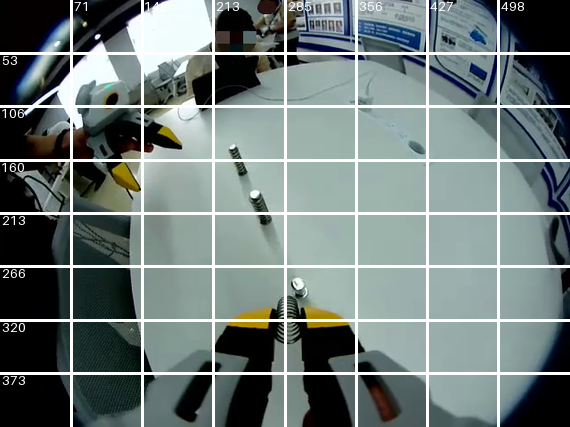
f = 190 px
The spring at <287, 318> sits 0.10 m from the camera.
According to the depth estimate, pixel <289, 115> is 0.38 m from the camera.
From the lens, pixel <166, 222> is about 0.27 m away.
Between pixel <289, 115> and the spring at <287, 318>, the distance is 0.41 m.
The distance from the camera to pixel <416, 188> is 0.25 m.
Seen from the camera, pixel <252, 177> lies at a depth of 0.29 m.
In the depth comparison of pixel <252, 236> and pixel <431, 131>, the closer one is pixel <252, 236>.
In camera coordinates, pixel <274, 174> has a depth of 0.29 m.
